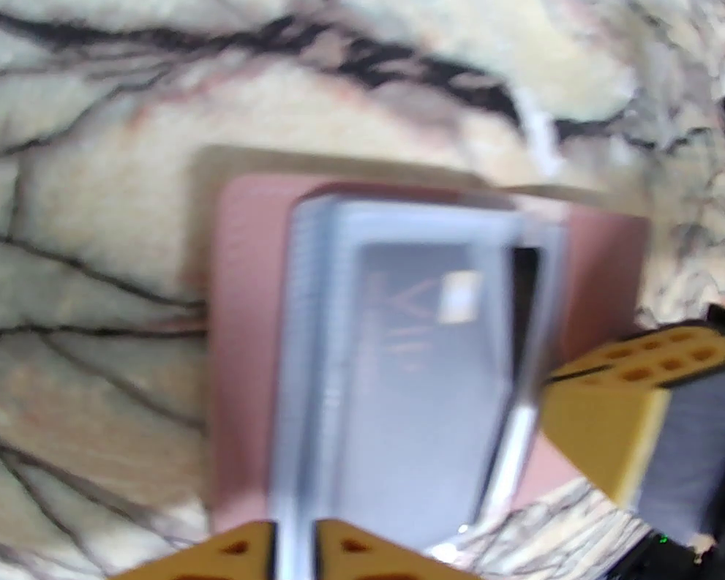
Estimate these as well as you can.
Query: What is the depth value of the point at (577, 168), in mm? Format: JSON
Result: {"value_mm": 146}
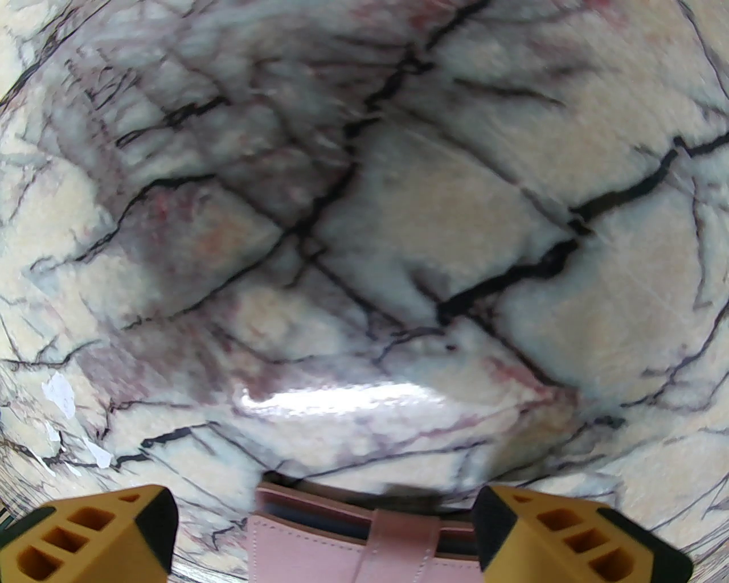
Query: What is the depth value of the point at (121, 376), in mm? Format: JSON
Result: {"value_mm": 122}
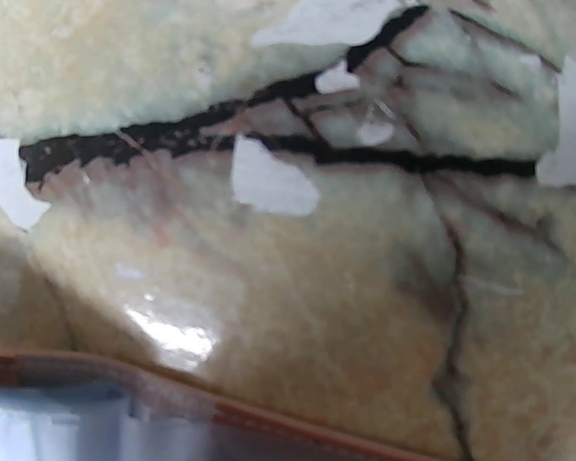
Query: What is the depth value of the point at (87, 365), in mm? Format: JSON
Result: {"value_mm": 83}
